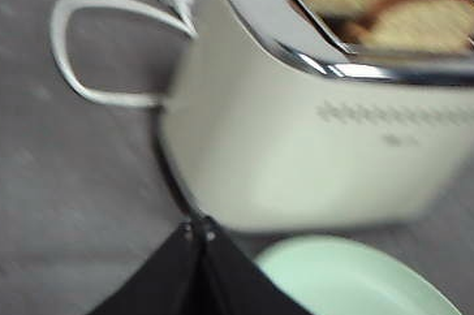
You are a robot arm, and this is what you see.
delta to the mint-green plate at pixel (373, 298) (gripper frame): right 0.137 meters; down 0.224 meters; forward 0.270 meters
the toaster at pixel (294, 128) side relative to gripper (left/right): right
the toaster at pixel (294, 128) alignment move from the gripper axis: right 0.064 meters; down 0.071 meters
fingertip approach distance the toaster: 0.247 meters
